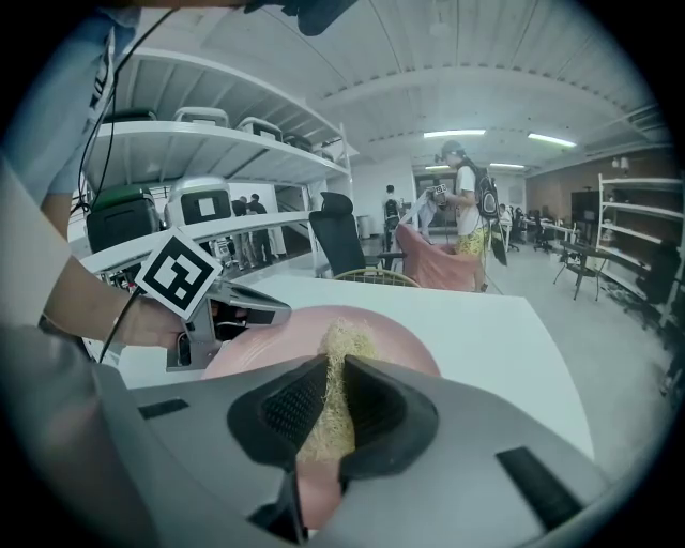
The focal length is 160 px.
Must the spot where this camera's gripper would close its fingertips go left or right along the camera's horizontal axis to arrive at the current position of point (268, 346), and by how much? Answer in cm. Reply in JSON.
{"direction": "left", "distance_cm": 10.1}

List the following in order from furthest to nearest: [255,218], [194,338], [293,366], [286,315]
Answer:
[255,218], [286,315], [194,338], [293,366]

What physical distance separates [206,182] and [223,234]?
27.6cm

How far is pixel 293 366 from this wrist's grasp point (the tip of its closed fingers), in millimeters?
25

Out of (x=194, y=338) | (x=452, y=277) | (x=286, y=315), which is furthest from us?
(x=452, y=277)

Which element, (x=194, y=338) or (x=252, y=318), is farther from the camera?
(x=252, y=318)

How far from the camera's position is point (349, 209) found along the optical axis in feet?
3.84

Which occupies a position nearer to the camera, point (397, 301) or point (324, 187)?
point (397, 301)

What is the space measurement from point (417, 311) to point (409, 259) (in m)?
1.24

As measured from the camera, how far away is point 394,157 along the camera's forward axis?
3.97 meters

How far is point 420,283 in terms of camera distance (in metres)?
1.32

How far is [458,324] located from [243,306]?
1.067 feet

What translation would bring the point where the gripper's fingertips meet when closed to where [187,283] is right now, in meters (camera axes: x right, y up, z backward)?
(-0.135, 0.048, -0.015)

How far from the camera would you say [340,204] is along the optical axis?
108.5cm

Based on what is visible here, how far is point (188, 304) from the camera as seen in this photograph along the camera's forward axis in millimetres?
123

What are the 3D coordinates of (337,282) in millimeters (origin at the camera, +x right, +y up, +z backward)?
(0, -13, -485)

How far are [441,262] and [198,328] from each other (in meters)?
1.45

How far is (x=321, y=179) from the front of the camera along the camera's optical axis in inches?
62.72

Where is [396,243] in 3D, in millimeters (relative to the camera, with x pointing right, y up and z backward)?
(595, 346, -1561)

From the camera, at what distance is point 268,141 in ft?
2.21

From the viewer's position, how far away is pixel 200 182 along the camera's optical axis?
0.54m

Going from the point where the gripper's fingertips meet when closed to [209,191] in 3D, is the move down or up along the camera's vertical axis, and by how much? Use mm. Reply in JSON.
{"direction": "up", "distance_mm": 457}

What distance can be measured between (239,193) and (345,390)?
13.582 ft

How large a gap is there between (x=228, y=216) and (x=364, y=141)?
404.3 cm

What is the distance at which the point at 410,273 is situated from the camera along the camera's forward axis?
57.12 inches

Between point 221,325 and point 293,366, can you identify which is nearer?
point 293,366

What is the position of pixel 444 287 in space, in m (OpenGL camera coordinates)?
(0.921, -0.083, -1.243)
